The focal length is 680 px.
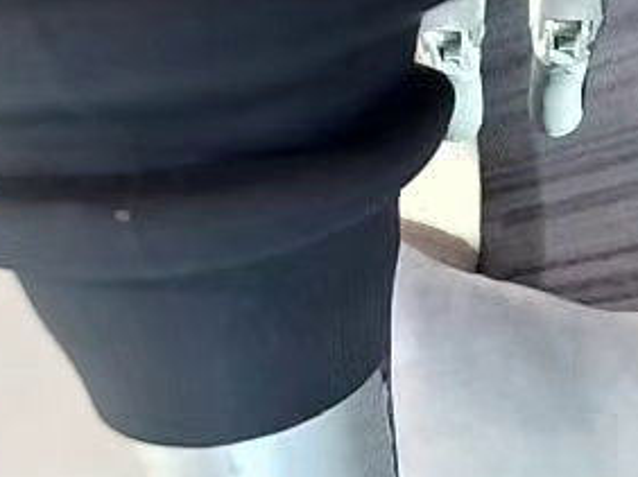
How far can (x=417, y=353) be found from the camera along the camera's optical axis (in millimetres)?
317

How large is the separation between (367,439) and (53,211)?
0.125 feet

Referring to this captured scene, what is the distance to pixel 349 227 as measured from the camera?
62mm

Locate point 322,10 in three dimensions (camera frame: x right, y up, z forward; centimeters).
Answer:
(0.0, 1.7, 5.2)

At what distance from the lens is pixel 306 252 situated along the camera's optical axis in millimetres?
61

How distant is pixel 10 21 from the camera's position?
0.170 feet

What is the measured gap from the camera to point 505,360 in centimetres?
32.8

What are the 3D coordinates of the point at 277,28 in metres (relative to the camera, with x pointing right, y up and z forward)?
(-0.003, 0.015, 0.051)

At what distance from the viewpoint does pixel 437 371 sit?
31.5cm

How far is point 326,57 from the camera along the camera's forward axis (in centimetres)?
5.4

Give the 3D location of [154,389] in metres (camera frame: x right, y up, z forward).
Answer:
(-0.015, -0.014, 0.066)

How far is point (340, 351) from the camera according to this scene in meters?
0.068

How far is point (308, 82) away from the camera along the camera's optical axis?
5.4cm

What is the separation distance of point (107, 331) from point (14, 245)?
0.010 meters
